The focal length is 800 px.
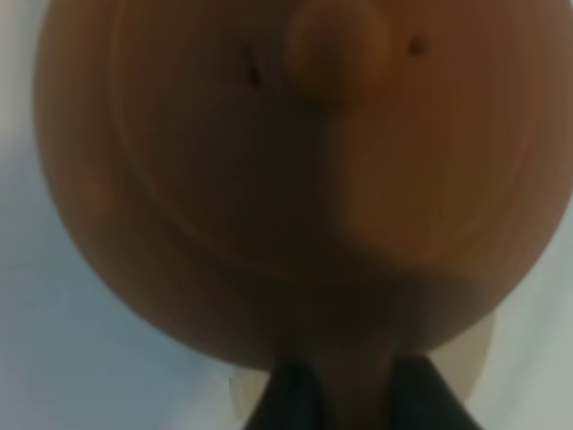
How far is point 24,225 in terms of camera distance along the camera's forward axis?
7.68 inches

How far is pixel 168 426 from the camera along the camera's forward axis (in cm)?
22.7

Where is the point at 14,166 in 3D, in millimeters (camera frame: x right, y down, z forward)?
(-64, -11, 192)

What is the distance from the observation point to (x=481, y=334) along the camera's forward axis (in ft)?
0.972

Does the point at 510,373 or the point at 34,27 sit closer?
the point at 34,27

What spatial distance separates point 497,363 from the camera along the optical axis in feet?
1.028

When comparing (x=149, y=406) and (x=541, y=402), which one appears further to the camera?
(x=541, y=402)

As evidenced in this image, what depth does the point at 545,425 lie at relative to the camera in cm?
33.9

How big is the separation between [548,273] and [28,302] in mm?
212

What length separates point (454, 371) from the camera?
28.8cm

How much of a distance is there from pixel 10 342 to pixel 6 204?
0.033 metres

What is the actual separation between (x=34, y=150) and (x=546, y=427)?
24.6 cm

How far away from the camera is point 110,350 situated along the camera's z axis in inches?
8.40

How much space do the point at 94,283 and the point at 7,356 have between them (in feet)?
0.086

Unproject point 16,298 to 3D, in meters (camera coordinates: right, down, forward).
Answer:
(-0.064, 0.020, 0.196)

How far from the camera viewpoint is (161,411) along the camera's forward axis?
0.225 meters
